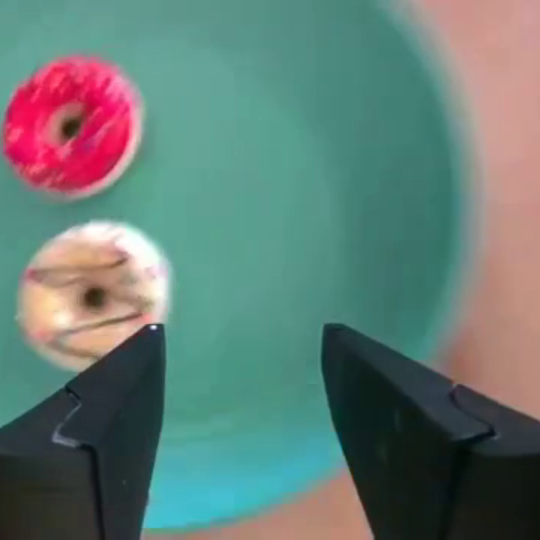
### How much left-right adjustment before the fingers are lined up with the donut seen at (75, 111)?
Maybe 5.5 cm to the left.

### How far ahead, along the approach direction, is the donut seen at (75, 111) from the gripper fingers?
Roughly 7.7 cm.

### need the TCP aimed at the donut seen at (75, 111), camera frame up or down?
Looks like up.

